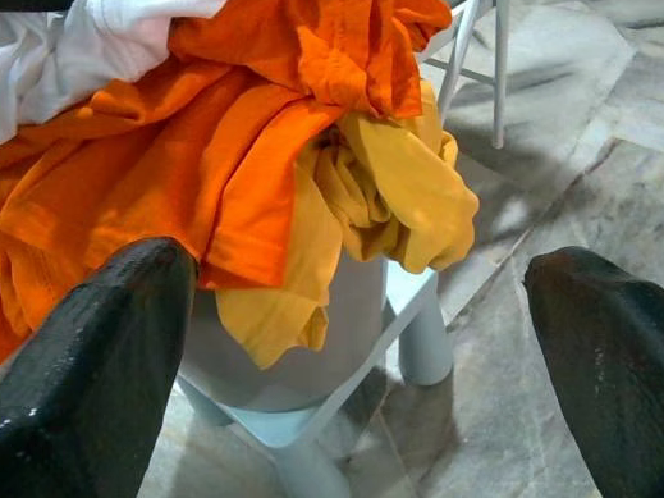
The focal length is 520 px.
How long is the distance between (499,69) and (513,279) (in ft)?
1.254

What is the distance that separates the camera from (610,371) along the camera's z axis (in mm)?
71

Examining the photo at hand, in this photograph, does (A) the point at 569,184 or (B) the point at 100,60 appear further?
(A) the point at 569,184

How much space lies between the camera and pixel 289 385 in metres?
0.490

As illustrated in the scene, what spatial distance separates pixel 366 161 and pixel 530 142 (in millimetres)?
988

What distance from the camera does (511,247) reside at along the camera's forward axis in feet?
3.214

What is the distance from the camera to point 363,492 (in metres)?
0.748

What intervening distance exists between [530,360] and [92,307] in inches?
33.97

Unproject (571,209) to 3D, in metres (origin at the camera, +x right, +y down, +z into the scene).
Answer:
(0.476, -0.078, 1.019)

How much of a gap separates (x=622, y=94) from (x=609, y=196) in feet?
1.110

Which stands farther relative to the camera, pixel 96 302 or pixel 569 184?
pixel 569 184

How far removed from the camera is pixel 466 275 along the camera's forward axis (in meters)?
0.952

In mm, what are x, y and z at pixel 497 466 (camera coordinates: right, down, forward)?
(240, 318, 742)

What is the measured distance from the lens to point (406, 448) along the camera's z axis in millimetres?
777

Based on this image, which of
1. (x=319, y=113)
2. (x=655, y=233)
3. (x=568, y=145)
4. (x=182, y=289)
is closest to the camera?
(x=182, y=289)

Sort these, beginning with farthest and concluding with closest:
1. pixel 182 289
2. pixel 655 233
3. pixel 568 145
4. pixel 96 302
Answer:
pixel 568 145
pixel 655 233
pixel 182 289
pixel 96 302

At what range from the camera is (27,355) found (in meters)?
0.064

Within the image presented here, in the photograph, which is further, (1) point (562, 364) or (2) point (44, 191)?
(2) point (44, 191)

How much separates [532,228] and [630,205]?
20.3 cm

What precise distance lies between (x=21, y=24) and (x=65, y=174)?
0.244 feet

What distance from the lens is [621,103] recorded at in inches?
46.72

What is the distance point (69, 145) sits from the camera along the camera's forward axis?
279 millimetres

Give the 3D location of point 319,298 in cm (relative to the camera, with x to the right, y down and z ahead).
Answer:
(-0.6, 2.6, 26.6)
